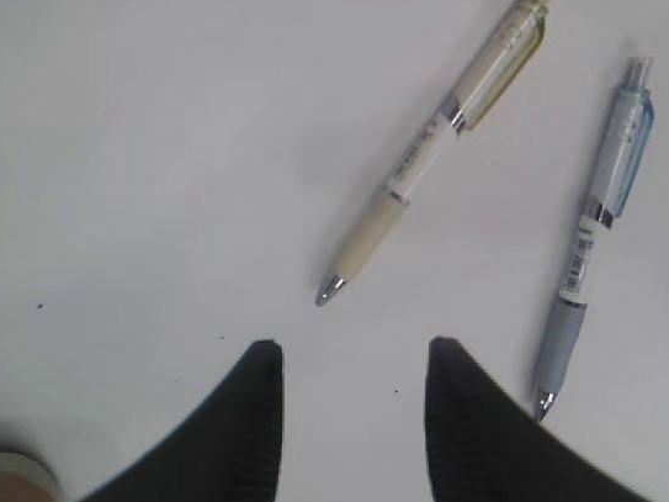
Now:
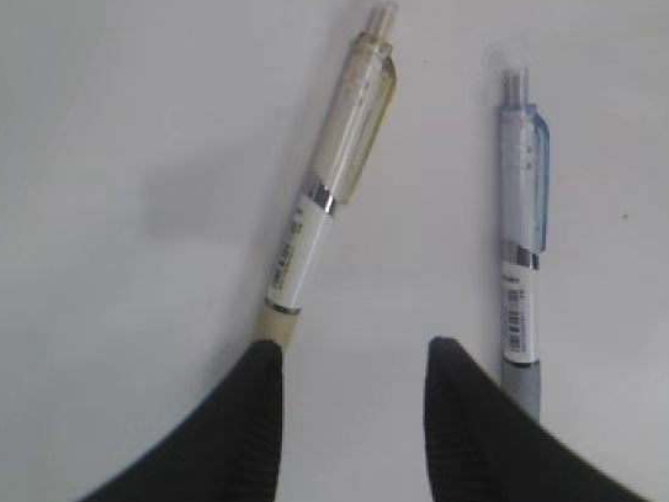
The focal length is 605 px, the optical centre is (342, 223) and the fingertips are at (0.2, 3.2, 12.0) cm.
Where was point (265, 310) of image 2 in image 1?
[383, 194]
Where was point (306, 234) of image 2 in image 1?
[433, 144]
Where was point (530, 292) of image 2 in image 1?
[597, 246]
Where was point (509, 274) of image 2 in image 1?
[584, 226]
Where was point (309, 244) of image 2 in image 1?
[433, 152]
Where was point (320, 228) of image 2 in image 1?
[446, 142]
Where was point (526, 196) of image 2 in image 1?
[620, 164]
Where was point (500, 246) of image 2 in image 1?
[584, 200]
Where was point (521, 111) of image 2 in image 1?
[637, 93]
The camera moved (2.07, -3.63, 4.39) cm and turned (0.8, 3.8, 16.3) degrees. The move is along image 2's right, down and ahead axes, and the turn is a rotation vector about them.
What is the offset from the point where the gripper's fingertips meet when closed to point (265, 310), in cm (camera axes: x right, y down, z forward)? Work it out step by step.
Match in image 1: (383, 194)
Lens distortion: small
Without the rotation = (383, 194) rotated by (-0.8, -3.8, -16.3) degrees = (335, 198)
Shift in y = 198 - 310 = -112 px
Pixels from centre = 198 - 223 = -25 px
Depth = (focal length * move down - pixels from centre * move ahead) / shift = (605 * (-3.63) - (-25) * 4.39) / (-112) = (-2196.15 - (-109.75)) / (-112) = -2086.4 / (-112) = 18.6 cm
Right of the camera = (x - centre x) * depth / focal length = (265 - 342) * 18.6 / 605 = -2.4 cm
Down from the camera = (y - centre y) * depth / focal length = (310 - 223) * 18.6 / 605 = 2.7 cm
Offset = (right, down, depth) - fingertips = (-2.4, 2.7, 18.6) - (0.2, 3.2, 12.0) = (-2.6, -0.5, 6.6) cm
Between the fingers? no
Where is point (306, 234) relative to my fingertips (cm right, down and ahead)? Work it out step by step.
Match in image 1: (433, 144)
Lens distortion: small
Without the rotation = (433, 144) rotated by (-0.8, -3.8, -16.3) degrees = (368, 136)
Shift in y = 136 - 234 = -98 px
Pixels from centre = 136 - 223 = -87 px
Depth = (focal length * move down - pixels from centre * move ahead) / shift = (605 * (-3.63) - (-87) * 4.39) / (-98) = (-2196.15 - (-381.93)) / (-98) = -1814.22 / (-98) = 18.5 cm
Right of the camera = (x - centre x) * depth / focal length = (306 - 342) * 18.5 / 605 = -1.1 cm
Down from the camera = (y - centre y) * depth / focal length = (234 - 223) * 18.5 / 605 = 0.3 cm
Offset = (right, down, depth) - fingertips = (-1.1, 0.3, 18.5) - (0.2, 3.2, 12.0) = (-1.3, -2.9, 6.5) cm
Between the fingers? no
